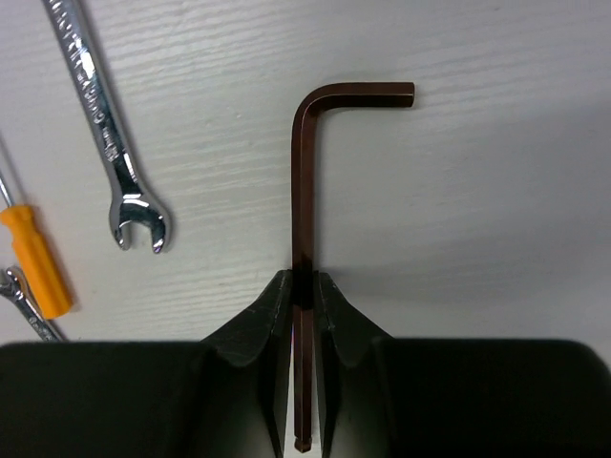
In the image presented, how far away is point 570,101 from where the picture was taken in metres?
0.118

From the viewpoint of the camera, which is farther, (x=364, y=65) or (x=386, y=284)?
(x=386, y=284)

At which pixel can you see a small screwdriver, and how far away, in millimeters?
(33,258), 156 millimeters

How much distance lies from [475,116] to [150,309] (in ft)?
0.489

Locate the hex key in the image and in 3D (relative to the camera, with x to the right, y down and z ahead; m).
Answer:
(302, 192), at (0.000, -0.013, 0.136)

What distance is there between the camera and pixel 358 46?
122 millimetres

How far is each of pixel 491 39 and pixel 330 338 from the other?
0.341 feet

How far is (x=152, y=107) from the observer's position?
137mm

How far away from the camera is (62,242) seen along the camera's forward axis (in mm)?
159

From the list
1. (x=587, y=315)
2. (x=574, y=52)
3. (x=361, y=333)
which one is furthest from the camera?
(x=587, y=315)

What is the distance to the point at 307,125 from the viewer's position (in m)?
0.128

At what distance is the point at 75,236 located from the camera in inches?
6.20

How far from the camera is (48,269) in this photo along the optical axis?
0.522 ft

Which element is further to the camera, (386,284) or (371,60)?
(386,284)

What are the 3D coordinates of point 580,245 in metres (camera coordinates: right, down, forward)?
(0.098, 0.006, 0.131)

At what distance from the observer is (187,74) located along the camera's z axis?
0.132 metres

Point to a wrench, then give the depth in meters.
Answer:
[104,123], 0.139 meters

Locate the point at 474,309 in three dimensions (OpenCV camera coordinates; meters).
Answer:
(0.066, 0.032, 0.144)

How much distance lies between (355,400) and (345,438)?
2.0 centimetres

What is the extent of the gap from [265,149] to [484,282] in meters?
0.095
